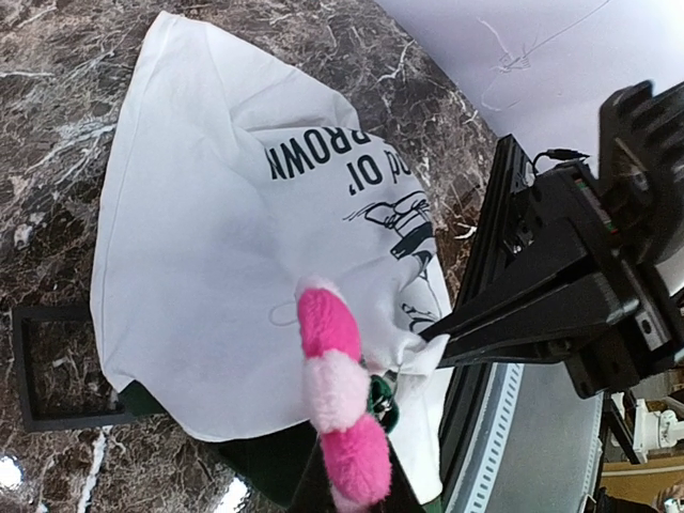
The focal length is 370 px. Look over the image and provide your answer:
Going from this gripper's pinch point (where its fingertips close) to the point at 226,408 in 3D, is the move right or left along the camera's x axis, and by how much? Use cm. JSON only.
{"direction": "left", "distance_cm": 6.0}

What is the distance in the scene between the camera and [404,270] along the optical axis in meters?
0.243

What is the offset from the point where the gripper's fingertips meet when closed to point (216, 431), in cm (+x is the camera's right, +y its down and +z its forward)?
(-6.4, 3.6, 7.4)

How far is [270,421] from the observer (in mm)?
168

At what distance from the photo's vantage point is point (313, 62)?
1.222ft

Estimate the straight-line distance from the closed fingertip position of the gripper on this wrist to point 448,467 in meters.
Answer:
0.287

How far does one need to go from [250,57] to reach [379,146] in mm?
146

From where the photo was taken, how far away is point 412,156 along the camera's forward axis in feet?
1.379

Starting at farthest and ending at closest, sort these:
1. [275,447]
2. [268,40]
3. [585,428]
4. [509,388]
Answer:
[585,428], [509,388], [268,40], [275,447]

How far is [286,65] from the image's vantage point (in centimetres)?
30.9

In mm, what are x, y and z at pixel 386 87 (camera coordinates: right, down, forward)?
(64, -218, 441)

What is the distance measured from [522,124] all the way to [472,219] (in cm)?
33.5

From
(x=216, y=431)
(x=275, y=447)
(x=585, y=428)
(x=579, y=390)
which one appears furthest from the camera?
(x=585, y=428)

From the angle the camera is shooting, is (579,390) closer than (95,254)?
Yes

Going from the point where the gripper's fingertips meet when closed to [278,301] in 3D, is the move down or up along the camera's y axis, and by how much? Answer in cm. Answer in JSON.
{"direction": "up", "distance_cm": 2.6}

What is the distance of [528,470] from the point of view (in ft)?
1.265

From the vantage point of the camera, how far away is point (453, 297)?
1.262ft

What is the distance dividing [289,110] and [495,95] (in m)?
0.505

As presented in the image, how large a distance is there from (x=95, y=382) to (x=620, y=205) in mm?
281

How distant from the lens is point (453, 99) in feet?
1.806

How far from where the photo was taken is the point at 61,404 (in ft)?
0.519

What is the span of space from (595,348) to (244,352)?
0.587 ft

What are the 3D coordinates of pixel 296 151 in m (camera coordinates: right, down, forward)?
(-0.032, -0.082, 0.281)

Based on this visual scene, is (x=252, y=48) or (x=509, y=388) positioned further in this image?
(x=509, y=388)

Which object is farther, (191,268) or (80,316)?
(191,268)

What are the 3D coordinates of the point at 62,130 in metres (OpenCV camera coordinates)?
(-0.195, -0.088, 0.200)

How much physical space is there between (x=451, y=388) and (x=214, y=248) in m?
0.264
